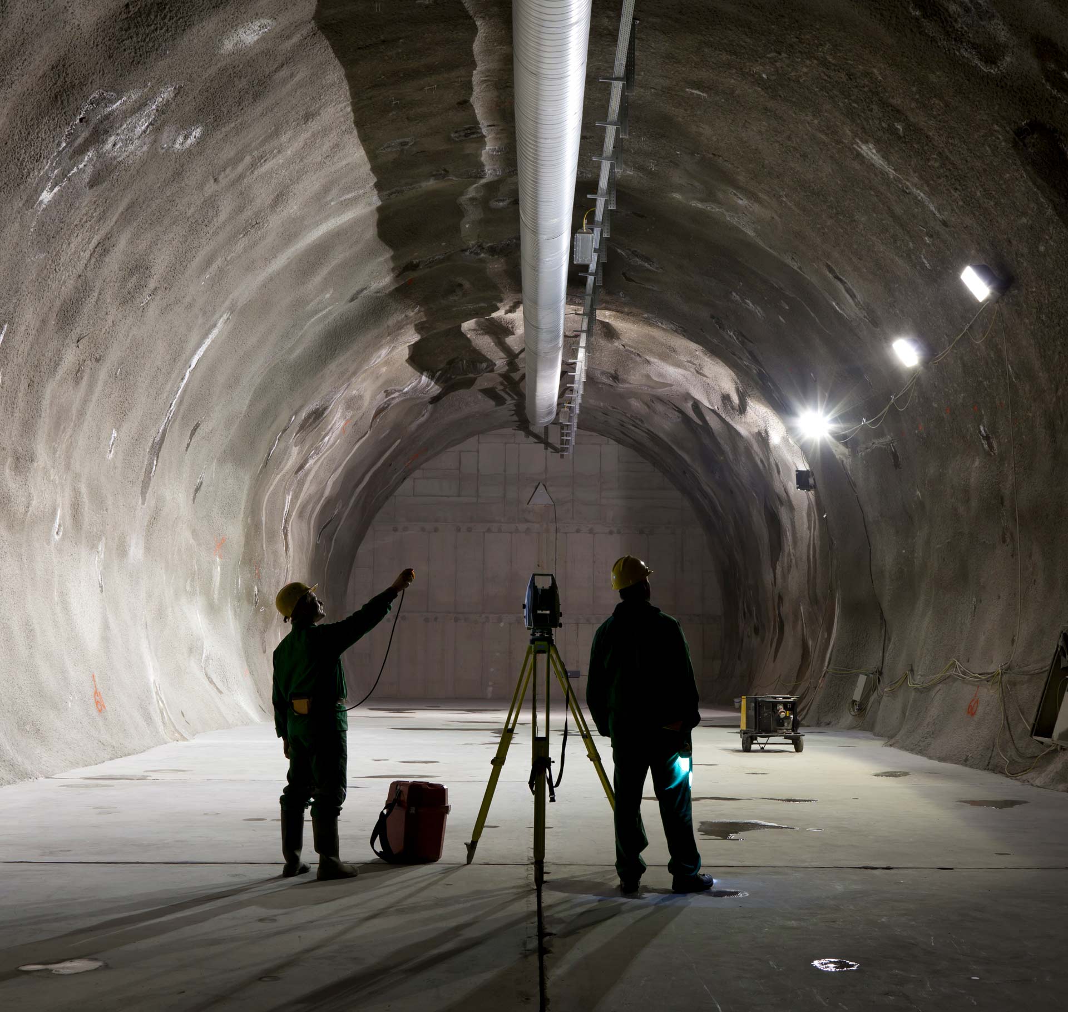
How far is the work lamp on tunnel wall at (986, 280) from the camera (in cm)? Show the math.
Endpoints: (960, 279), (1012, 279)
Physical size ~ 39.7 cm
Size in pixels = 1012 - 960 = 52 px
Focal length ~ 1250 px
Distance = focal length * physical size / size in pixels = 1250 * 39.7 / 52 = 954.3 cm
